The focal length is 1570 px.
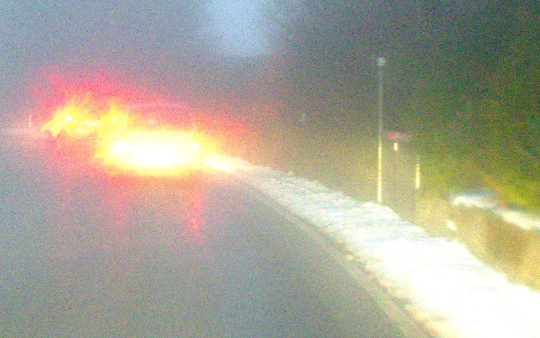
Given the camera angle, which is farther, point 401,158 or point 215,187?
point 215,187

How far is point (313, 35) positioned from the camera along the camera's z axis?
82.8ft

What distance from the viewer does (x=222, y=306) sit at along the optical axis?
39.2 feet

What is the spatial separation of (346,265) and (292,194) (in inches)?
397

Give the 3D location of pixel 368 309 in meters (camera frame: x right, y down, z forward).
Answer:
(0.74, 1.05, 11.83)

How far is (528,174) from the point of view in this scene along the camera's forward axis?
1215cm

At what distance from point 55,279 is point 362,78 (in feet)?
28.1

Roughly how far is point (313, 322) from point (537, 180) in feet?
8.01

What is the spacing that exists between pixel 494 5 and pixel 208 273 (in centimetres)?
470

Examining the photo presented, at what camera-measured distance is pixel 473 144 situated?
1580 centimetres

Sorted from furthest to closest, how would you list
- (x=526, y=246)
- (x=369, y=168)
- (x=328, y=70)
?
1. (x=328, y=70)
2. (x=369, y=168)
3. (x=526, y=246)

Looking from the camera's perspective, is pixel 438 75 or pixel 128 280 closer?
pixel 128 280

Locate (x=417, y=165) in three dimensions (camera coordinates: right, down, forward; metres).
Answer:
(1.58, -0.04, 16.80)

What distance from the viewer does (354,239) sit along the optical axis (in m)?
16.9

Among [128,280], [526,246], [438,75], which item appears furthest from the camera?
[438,75]

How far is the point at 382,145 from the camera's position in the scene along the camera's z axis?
811 inches

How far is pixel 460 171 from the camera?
16211mm

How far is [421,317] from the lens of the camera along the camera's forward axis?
1129 cm

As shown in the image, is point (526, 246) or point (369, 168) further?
point (369, 168)

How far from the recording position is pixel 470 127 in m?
15.8

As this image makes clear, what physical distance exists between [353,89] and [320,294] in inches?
390

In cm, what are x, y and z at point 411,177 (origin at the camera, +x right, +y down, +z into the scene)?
(169, 10, 1879)

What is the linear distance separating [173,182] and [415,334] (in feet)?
54.7
